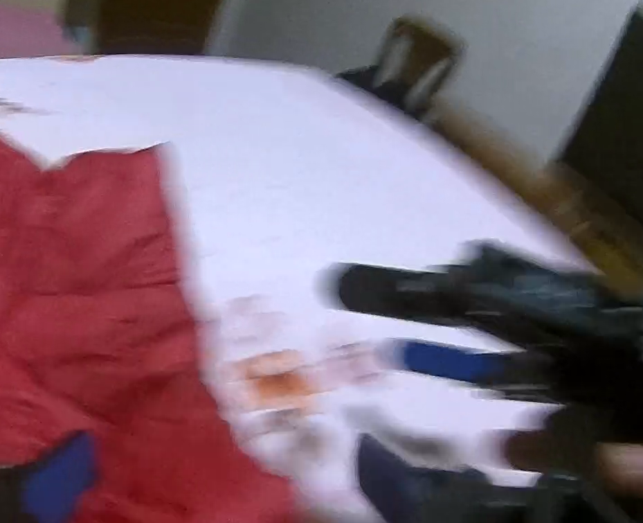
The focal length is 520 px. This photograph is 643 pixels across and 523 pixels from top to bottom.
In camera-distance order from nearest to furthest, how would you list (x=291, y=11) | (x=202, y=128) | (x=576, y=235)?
(x=202, y=128) < (x=576, y=235) < (x=291, y=11)

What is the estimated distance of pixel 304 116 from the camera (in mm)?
750

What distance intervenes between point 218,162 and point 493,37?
1.872 meters

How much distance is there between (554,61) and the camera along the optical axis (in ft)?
5.856

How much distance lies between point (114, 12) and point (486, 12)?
77.93 inches

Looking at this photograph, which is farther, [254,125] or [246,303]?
[254,125]

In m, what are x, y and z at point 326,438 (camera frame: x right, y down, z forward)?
(0.005, 0.103, 0.294)

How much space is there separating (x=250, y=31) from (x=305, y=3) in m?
0.478

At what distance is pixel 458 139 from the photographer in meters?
1.867

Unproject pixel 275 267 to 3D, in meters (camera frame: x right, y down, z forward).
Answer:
(-0.036, 0.005, 0.409)

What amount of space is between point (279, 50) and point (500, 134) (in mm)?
1439

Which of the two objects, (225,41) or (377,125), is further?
(225,41)

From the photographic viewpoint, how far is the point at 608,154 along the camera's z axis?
1423 millimetres

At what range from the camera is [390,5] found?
228.9cm

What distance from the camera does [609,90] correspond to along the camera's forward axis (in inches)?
54.23

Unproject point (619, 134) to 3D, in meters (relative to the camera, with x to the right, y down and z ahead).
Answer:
(0.940, -0.410, 1.385)

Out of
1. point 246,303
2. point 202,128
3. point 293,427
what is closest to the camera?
point 293,427

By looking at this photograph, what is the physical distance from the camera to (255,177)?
52.6 centimetres

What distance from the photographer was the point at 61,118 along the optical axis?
1.561 ft

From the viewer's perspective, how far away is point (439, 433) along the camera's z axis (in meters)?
0.337

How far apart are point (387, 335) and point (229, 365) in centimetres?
14.2

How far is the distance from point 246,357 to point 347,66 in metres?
2.453

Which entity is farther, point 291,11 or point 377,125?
point 291,11
